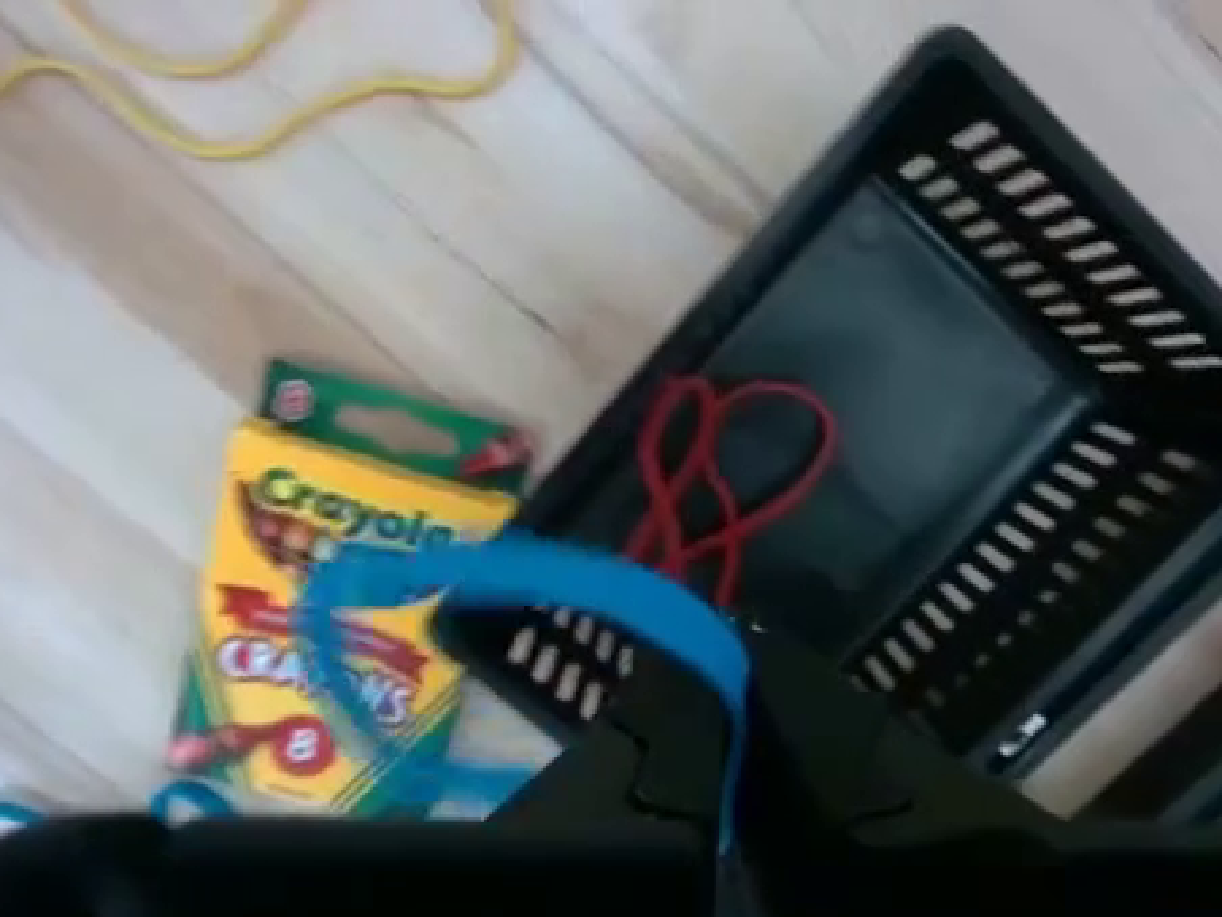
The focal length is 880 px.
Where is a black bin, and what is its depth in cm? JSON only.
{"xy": [1055, 388], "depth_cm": 22.5}
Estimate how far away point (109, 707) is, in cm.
24.2
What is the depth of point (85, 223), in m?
0.214
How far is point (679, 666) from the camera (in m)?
0.084
